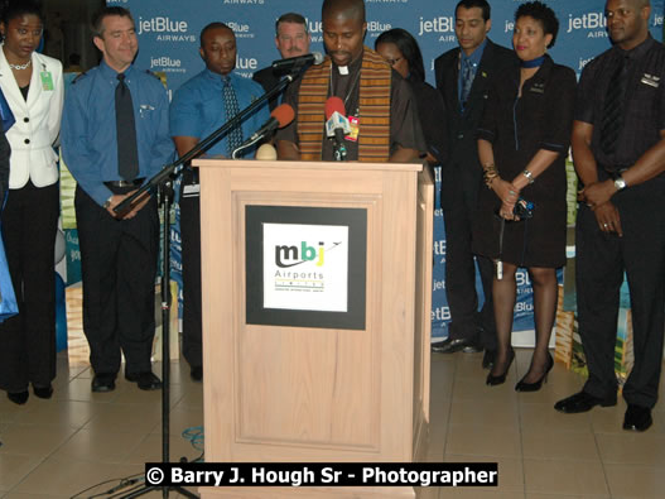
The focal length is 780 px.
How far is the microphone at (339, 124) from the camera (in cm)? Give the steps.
Opposite edges: (336, 96), (339, 161)
Physical size across the view: about 21.4 cm
Size in the image = sqrt((339 - 336)^2 + (161 - 96)^2) = 65 px
Distance from the camera = focal length * physical size / size in the image = 780 * 21.4 / 65 = 256.8 cm
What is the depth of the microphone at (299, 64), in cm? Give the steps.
Opposite edges: (268, 68), (323, 56)
Physical size across the view: about 18.9 cm
Size in the image = sqrt((323 - 268)^2 + (68 - 56)^2) = 56 px
Distance from the camera = focal length * physical size / size in the image = 780 * 18.9 / 56 = 263.2 cm
